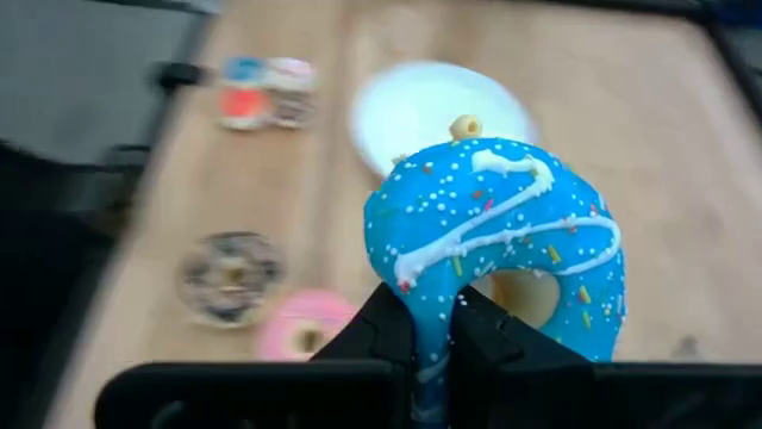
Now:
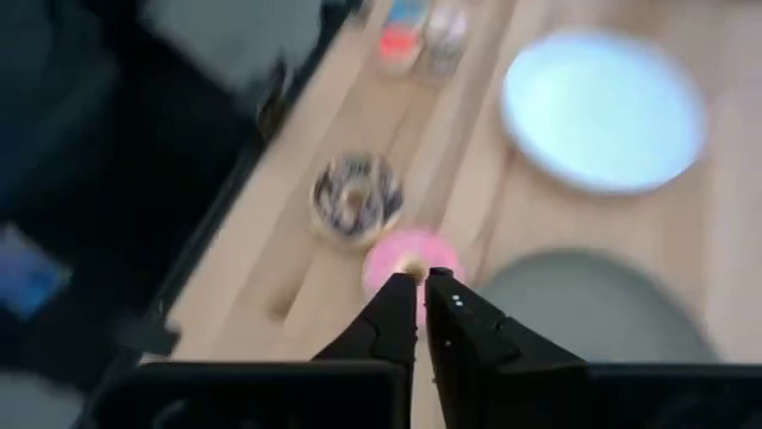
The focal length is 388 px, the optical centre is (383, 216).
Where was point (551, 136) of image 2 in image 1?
hidden
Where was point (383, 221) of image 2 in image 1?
[268, 292]
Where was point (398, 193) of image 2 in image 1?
[277, 261]
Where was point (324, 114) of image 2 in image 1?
[180, 192]
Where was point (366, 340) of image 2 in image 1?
on the gripper
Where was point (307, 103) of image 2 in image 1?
[158, 183]
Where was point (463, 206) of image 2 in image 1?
[347, 252]
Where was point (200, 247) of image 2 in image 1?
[55, 384]
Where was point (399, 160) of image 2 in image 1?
[272, 221]
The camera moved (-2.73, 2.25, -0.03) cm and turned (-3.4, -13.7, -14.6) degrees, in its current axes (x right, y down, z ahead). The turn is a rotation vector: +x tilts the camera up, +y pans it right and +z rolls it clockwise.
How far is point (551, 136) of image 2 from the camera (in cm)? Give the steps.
In image 1: hidden, so can't triangulate
Estimated depth ≈ 38.9 cm
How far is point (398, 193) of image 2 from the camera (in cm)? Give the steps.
In image 1: (277, 261)
Lens distortion: small
With the camera's turn undone = (277, 261) rotated by (3.4, 13.7, 14.6) degrees = (367, 221)
Parallax in x = 367 − 398 = -31 px
Pixels from centre = 367 − 383 = -16 px
Depth = (focal length × move right − pixels from centre × move ahead) / parallax = (388 × (-2.73) − (-16) × (-0.03)) / (-31) = (-1059.24 − 0.48) / (-31) = -1059.72 / (-31) = 34.2 cm
